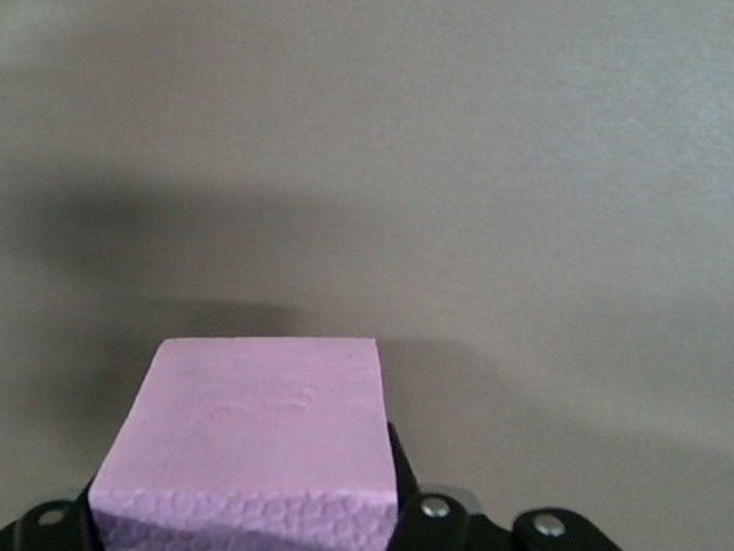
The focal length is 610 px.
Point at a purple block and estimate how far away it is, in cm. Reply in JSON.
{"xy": [244, 487], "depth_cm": 11.0}
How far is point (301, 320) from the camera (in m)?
0.231
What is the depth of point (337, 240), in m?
0.226
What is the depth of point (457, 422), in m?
0.222
